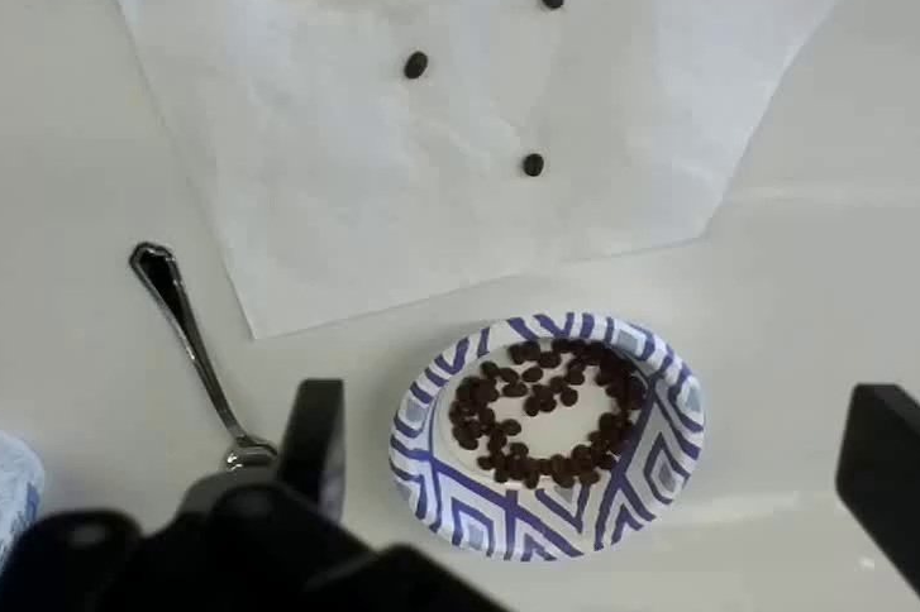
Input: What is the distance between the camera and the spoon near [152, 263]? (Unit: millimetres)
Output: 416 mm.
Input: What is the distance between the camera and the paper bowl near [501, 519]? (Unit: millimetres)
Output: 478 mm.
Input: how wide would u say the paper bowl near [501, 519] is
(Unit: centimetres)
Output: 14.7 cm.
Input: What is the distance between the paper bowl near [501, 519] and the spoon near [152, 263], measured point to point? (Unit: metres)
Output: 0.215 m.
